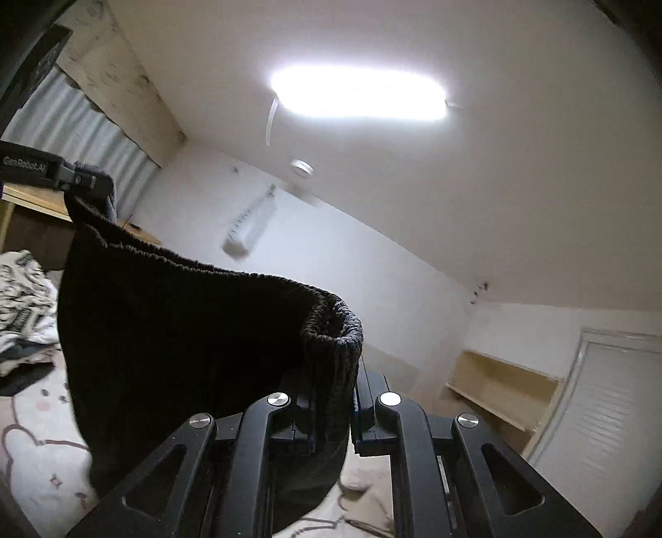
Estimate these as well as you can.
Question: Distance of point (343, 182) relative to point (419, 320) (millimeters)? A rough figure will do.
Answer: 897

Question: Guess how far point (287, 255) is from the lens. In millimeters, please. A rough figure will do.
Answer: 1334

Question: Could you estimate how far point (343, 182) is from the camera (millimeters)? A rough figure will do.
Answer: 1054

